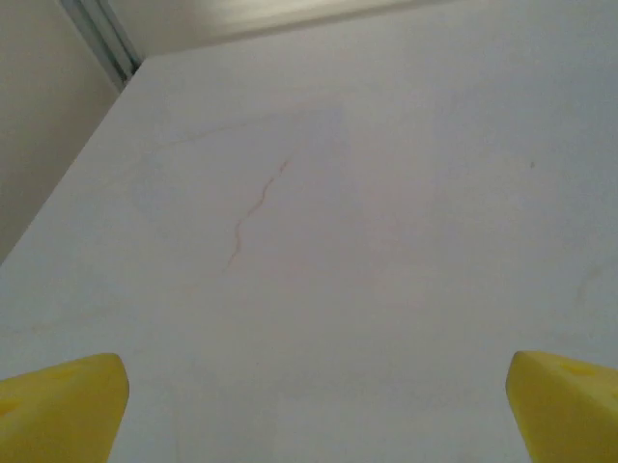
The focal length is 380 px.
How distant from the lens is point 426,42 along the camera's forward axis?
0.341 meters

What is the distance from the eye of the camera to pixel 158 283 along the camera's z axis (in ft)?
0.766

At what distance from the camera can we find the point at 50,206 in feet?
1.014

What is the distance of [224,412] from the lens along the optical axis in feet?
0.577

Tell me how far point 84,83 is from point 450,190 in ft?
1.381

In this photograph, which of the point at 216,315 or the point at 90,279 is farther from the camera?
the point at 90,279

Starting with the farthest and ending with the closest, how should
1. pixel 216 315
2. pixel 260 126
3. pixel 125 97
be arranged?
pixel 125 97 → pixel 260 126 → pixel 216 315

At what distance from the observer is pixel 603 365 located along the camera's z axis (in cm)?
15.4

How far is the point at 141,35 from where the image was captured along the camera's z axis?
1.536 ft

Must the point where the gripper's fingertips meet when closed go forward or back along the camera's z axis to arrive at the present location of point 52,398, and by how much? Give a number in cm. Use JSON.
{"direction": "back", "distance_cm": 2.3}

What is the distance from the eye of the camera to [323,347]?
0.185m

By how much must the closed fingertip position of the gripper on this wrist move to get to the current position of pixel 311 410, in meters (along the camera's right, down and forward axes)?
(-0.001, 0.045, 0.075)

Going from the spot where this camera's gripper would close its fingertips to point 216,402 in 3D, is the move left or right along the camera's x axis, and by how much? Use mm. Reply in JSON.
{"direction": "left", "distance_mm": 46}

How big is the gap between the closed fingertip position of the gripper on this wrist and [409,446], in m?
0.087

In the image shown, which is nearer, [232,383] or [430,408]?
[430,408]

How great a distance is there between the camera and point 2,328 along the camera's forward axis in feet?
0.780

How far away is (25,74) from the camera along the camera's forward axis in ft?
1.182

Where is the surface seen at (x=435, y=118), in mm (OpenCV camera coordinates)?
(91, -82, 274)

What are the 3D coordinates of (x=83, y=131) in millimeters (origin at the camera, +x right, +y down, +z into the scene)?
(-250, -110, 417)

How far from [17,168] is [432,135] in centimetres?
36.1

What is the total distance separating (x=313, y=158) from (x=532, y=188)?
14.1 centimetres

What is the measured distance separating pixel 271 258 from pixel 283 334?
49 mm

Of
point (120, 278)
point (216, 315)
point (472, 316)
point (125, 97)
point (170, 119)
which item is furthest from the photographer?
point (125, 97)

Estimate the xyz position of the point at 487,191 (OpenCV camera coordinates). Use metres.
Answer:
(0.104, -0.023, 0.222)

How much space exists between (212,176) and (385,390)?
0.197 metres

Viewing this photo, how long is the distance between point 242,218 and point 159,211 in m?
0.069

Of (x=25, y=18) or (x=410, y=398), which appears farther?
(x=25, y=18)
